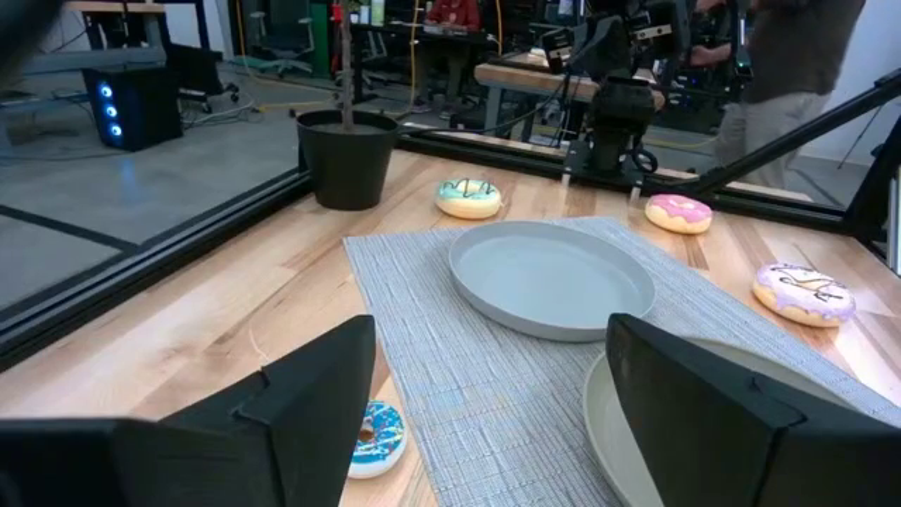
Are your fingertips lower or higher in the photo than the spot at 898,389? higher
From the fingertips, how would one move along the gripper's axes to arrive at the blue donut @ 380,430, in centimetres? 5.2 left, then 12.7 down, then 11.5 forward
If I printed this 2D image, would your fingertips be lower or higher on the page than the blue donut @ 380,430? higher
